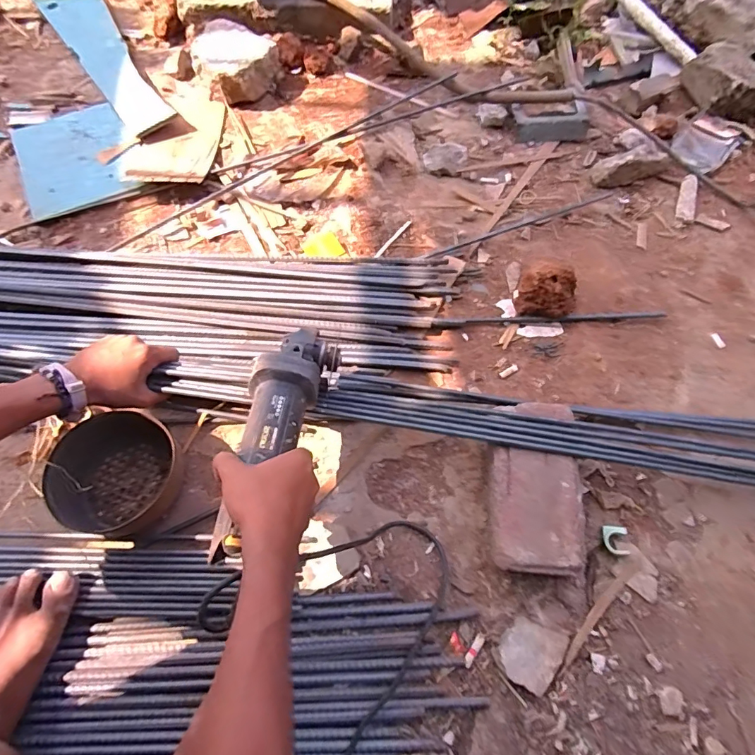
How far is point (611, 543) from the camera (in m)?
0.539
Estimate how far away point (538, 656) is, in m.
0.489
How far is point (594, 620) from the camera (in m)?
0.513
